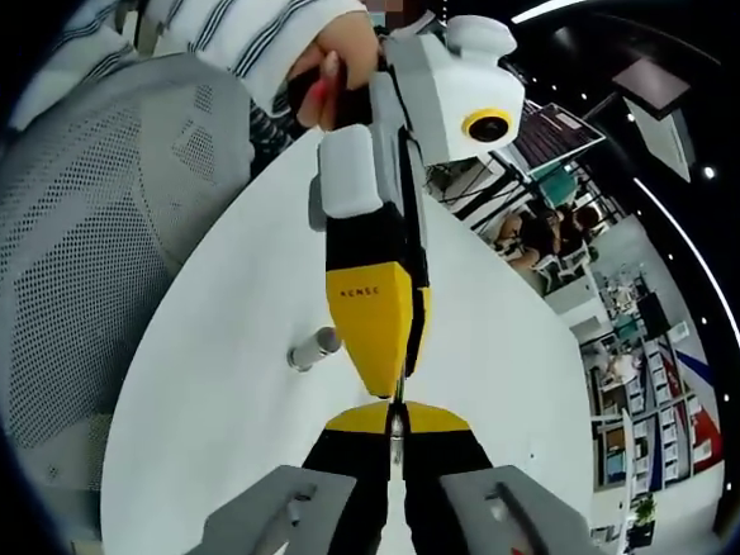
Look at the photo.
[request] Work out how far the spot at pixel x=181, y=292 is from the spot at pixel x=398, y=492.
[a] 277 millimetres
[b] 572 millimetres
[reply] a
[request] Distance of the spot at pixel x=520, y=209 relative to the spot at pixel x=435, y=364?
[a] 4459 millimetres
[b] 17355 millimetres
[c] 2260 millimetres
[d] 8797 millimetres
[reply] c
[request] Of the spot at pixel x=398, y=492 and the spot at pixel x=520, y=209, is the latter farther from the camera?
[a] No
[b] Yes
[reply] b
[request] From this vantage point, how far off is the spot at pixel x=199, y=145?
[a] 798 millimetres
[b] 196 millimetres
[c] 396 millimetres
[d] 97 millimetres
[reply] b
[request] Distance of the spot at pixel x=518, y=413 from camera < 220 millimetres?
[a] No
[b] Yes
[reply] a
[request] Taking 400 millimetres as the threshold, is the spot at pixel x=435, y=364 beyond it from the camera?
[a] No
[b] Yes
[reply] a
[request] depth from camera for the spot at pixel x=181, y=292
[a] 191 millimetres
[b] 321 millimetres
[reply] a
